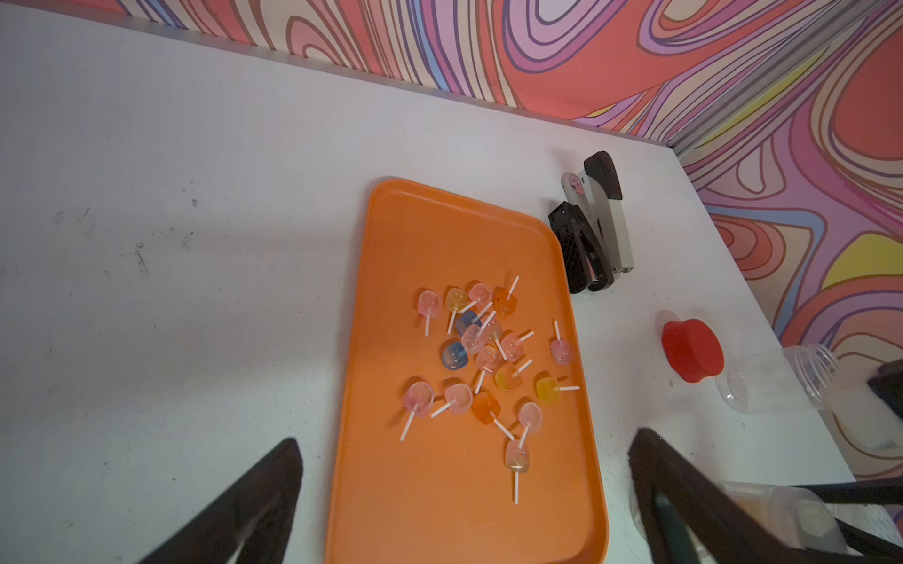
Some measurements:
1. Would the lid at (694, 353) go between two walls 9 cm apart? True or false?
True
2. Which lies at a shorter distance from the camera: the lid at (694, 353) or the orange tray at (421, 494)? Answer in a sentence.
Between the lid at (694, 353) and the orange tray at (421, 494), the one more in the foreground is the orange tray.
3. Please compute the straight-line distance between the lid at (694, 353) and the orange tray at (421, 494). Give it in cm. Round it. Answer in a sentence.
The 3D distance between the lid at (694, 353) and the orange tray at (421, 494) comes to 35 cm.
